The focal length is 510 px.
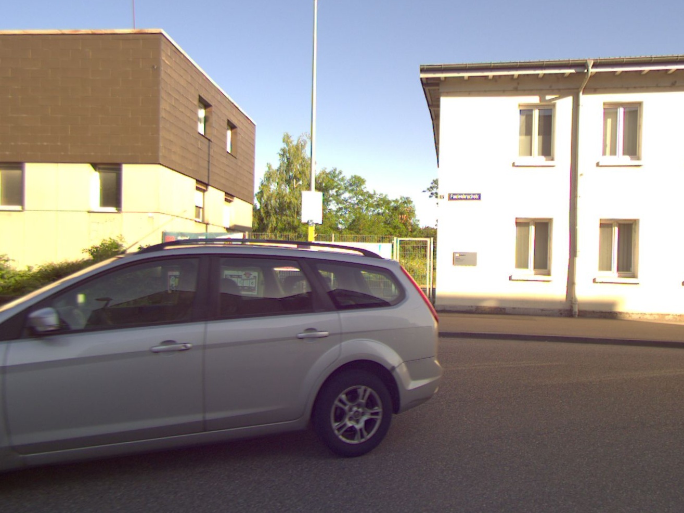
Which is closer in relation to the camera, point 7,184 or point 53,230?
point 53,230

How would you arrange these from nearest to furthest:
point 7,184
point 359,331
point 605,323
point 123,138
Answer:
point 359,331, point 605,323, point 123,138, point 7,184

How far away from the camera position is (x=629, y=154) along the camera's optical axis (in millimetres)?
13482

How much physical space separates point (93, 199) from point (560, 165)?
13.5 metres

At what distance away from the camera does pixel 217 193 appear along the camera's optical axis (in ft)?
66.9

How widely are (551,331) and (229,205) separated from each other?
15.5 meters

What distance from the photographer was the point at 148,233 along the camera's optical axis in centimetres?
1514

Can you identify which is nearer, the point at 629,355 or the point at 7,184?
the point at 629,355

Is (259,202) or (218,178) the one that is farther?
(259,202)

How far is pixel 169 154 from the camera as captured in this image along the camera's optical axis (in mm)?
15929

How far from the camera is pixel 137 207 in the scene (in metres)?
15.2

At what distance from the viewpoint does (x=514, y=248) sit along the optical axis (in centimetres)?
1434

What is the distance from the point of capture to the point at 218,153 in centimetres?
2018

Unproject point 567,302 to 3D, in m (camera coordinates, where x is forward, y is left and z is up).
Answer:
(13.57, -6.14, -1.20)

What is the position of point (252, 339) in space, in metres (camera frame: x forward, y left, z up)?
(3.46, 0.60, -0.53)

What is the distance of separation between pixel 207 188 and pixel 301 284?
16.3 meters

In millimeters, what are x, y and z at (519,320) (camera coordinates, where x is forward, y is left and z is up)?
(11539, -4100, -1425)

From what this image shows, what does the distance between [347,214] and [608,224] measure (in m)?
27.6

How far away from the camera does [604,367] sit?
23.3 ft

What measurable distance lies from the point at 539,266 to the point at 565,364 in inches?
290

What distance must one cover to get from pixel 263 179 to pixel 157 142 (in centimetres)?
3550

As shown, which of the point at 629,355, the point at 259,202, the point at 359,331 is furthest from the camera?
the point at 259,202

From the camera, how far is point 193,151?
17.9 m
